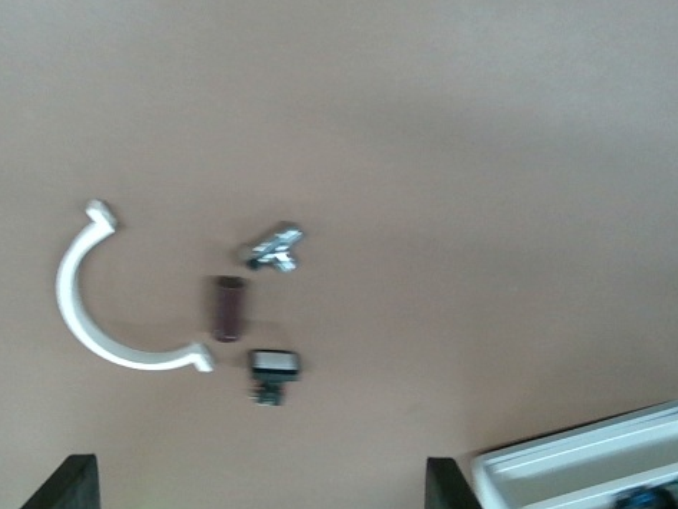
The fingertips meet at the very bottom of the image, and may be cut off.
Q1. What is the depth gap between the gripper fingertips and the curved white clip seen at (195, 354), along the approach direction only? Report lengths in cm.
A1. 39.8

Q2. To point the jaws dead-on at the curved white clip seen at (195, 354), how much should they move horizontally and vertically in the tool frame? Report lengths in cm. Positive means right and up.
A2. (-9.3, -5.0)

